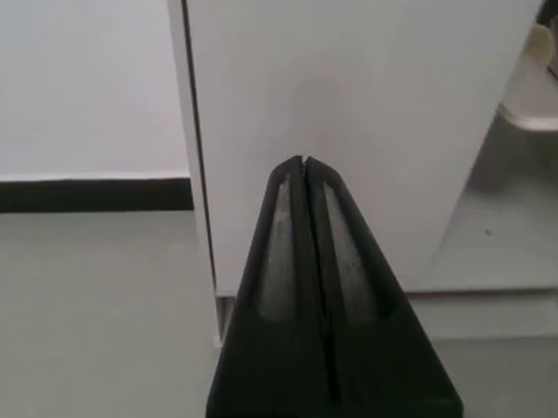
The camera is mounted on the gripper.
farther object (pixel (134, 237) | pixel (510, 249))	pixel (134, 237)
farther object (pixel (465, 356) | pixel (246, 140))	pixel (465, 356)
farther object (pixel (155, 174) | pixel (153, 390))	pixel (155, 174)
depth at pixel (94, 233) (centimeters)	80
